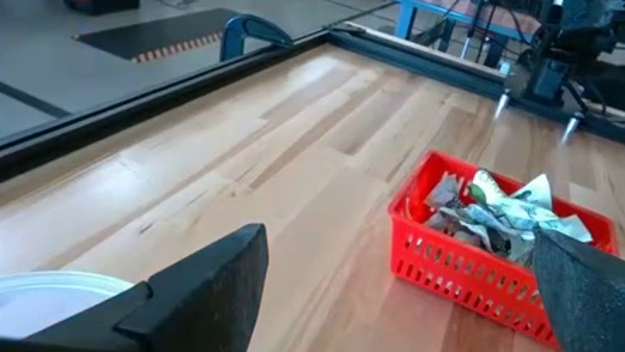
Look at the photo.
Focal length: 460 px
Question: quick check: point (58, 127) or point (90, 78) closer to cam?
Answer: Point (58, 127).

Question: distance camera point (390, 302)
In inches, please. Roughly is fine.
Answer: 12 inches.

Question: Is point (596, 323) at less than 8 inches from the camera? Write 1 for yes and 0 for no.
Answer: 1

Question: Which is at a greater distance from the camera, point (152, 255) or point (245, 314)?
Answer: Point (152, 255).

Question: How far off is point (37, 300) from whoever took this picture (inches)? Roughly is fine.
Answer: 7 inches.

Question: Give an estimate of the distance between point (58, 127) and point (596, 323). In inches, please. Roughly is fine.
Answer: 16 inches.

